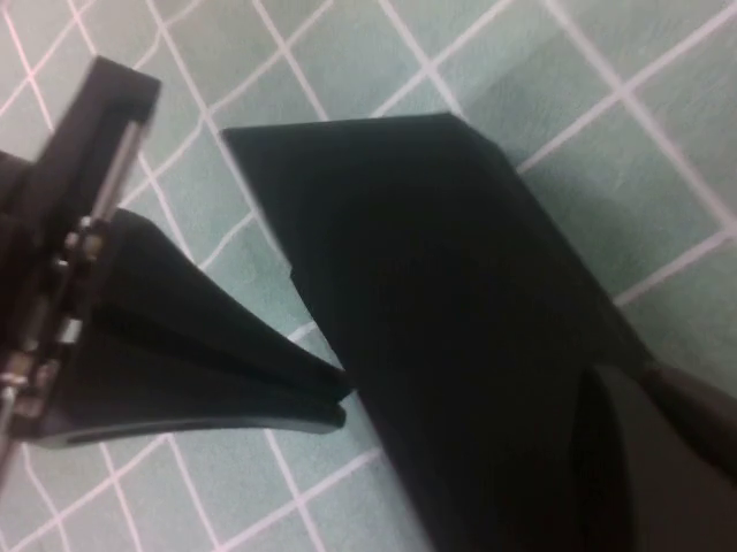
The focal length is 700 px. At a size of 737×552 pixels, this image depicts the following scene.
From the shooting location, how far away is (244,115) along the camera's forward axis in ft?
0.886

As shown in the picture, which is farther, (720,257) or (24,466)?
(24,466)

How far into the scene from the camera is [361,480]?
230 mm

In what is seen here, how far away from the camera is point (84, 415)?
164 mm

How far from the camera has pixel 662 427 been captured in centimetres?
9.0

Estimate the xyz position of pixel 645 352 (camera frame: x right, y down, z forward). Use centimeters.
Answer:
(7.5, 1.7, 18.9)

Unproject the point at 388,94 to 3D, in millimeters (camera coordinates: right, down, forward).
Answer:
(8, -68, 241)

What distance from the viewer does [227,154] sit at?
27.1cm

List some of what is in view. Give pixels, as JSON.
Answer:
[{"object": "flat black lid", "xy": [437, 299]}]

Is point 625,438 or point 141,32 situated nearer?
point 625,438

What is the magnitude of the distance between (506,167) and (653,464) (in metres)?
0.148

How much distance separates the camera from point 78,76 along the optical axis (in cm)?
31.9

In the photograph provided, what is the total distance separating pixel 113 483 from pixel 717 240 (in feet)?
0.781

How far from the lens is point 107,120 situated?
130 millimetres

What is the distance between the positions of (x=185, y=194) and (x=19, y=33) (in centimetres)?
14.6

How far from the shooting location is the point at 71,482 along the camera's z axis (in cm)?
29.9

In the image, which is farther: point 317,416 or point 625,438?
point 317,416
